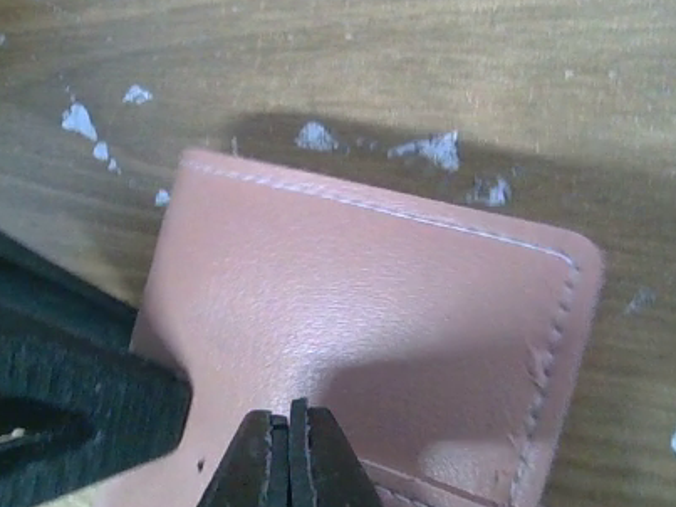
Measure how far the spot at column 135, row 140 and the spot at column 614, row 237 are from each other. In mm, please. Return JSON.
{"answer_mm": 102}

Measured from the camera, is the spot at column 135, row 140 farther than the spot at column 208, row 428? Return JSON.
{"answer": true}

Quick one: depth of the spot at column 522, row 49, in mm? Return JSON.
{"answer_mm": 112}

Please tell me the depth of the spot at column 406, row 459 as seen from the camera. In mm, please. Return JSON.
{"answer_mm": 97}

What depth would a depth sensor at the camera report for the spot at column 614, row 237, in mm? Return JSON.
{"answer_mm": 104}

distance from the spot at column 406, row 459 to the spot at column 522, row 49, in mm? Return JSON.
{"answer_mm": 69}

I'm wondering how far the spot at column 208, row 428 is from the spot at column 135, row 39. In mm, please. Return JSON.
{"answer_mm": 93}

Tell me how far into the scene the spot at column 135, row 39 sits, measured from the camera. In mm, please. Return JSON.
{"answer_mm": 151}

